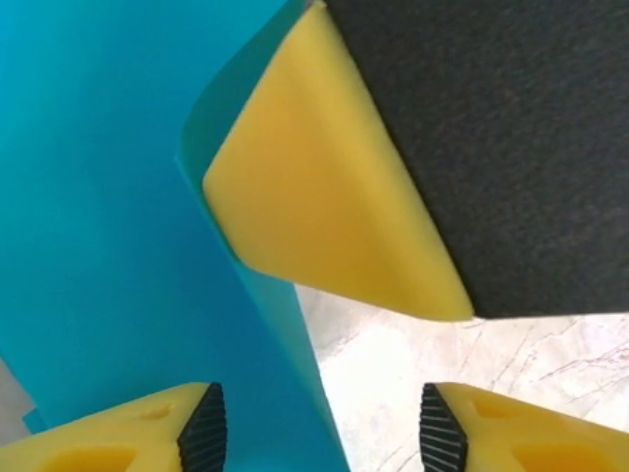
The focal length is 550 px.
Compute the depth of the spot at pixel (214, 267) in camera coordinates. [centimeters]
Around 10.4 centimeters
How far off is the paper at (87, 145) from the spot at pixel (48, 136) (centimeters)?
Around 0.6 centimeters
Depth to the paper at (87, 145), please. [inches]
Around 3.8 inches
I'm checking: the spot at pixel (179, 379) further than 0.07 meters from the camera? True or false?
True
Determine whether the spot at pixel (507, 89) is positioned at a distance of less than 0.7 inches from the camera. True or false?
False
